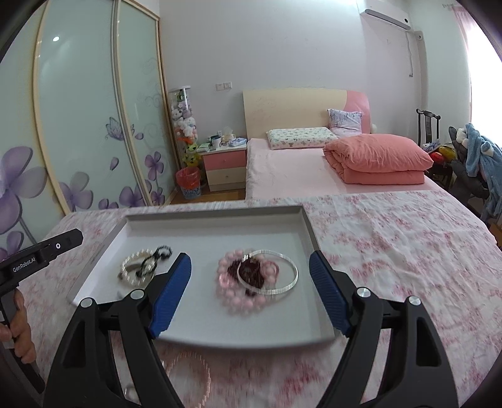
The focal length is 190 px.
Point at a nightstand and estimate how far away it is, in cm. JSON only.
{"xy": [225, 164], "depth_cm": 192.4}
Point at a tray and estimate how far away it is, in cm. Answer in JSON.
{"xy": [297, 319], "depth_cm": 16.9}
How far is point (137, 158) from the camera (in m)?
1.398
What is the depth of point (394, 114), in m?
1.851
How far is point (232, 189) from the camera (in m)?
2.059
